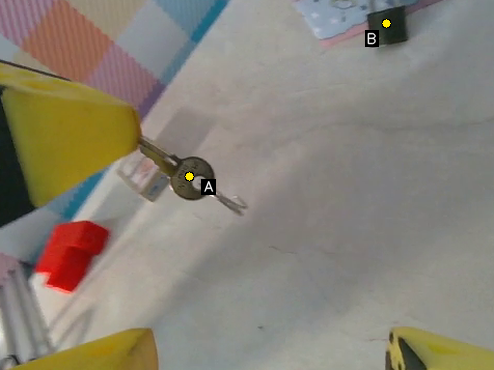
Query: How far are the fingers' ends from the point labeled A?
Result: Around 7.2 cm
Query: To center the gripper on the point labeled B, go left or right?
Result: Right
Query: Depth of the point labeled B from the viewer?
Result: Around 33.7 cm
